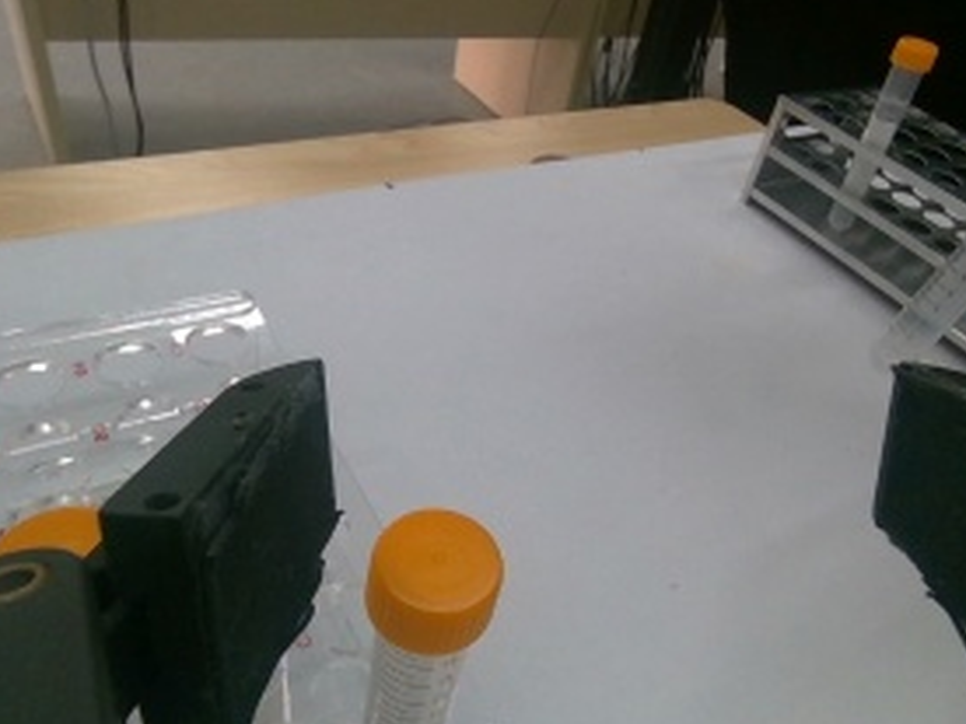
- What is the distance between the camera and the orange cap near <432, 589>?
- Its depth is about 114 mm.
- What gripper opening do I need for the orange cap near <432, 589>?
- Probably around 20 mm.
